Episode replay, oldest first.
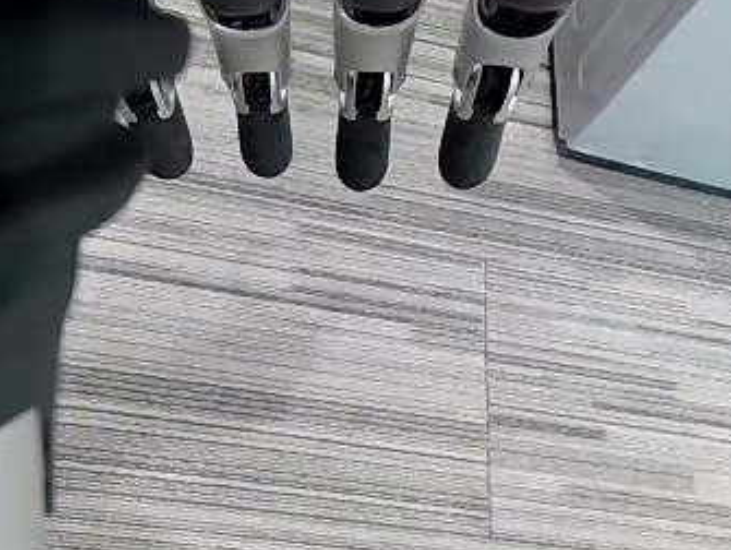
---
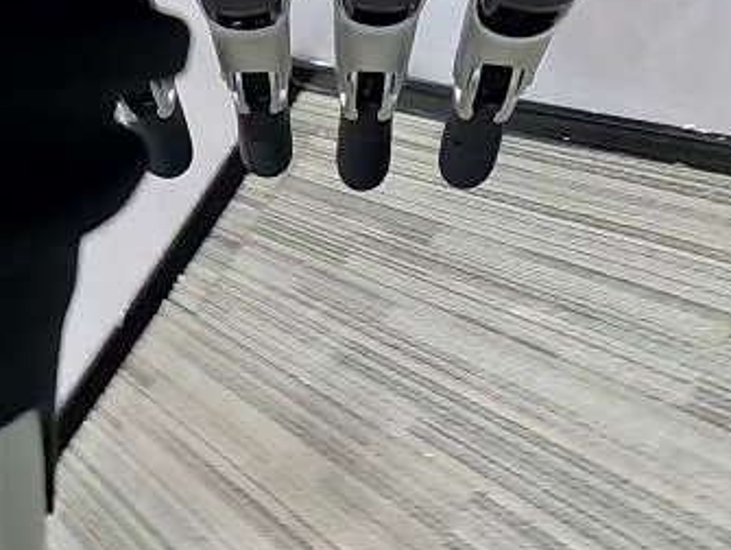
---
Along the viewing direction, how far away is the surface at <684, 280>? I'd say 0.690 m.
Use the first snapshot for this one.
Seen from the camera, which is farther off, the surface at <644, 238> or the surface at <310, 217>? Probably the surface at <644, 238>.
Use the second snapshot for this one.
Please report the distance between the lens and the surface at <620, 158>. Approximately 0.787 m.
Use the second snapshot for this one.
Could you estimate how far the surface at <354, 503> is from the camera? 0.734 m.
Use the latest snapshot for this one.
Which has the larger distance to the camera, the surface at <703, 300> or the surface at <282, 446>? It would be the surface at <282, 446>.
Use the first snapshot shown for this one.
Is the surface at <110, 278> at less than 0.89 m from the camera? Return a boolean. true
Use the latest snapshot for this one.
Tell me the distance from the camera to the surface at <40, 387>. It's 0.072 m away.
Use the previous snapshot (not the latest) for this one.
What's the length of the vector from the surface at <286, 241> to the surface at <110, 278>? Straight line: 0.183 m.
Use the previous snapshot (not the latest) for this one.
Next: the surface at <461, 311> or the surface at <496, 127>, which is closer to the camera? That's the surface at <496, 127>.
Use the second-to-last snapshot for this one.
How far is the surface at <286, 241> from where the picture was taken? I'd say 0.717 m.
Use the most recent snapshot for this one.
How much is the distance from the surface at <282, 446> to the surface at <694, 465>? Close to 0.438 m.
